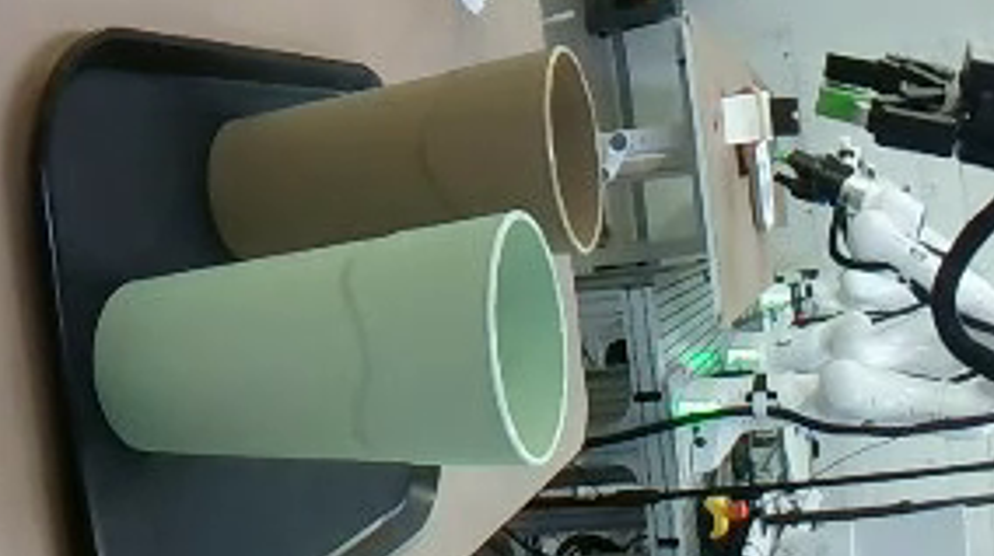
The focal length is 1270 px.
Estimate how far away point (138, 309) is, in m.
0.44
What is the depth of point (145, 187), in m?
0.49
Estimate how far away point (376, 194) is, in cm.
49.7
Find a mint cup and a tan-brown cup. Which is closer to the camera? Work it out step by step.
Mint cup: pixel (411, 347), depth ≈ 38.6 cm
Tan-brown cup: pixel (498, 138), depth ≈ 47.9 cm
Compare the depths: 38.6 < 47.9
Closer to the camera: mint cup
